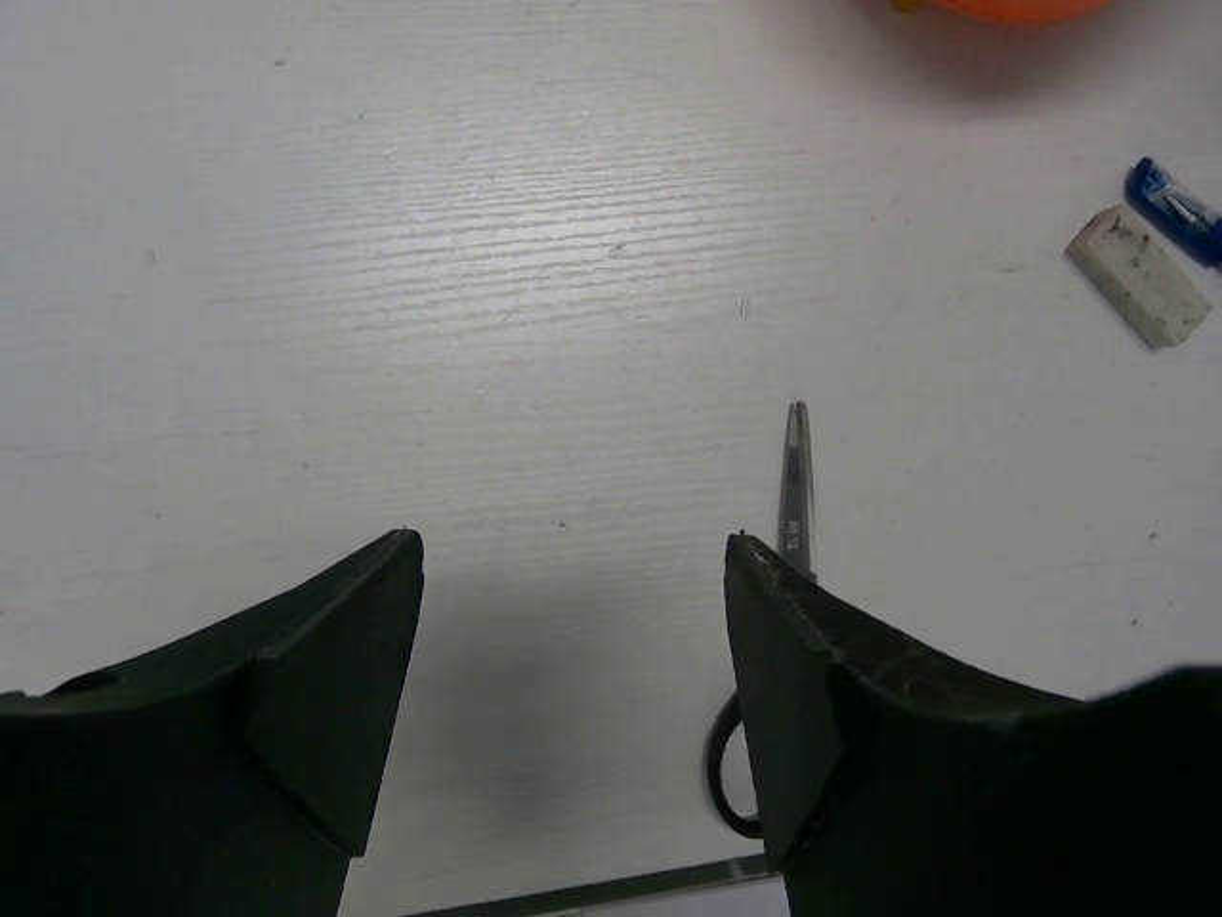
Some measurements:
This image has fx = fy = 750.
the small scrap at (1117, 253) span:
5.6 centimetres
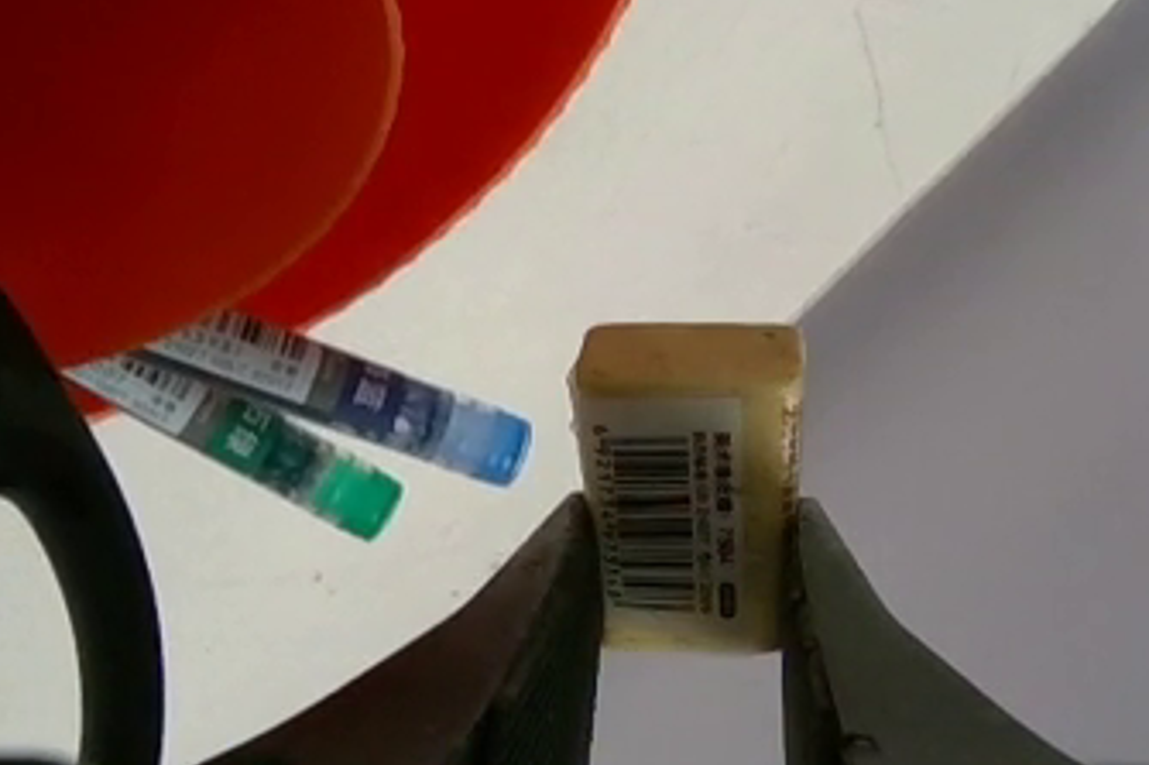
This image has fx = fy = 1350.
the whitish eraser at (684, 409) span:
3.4 centimetres
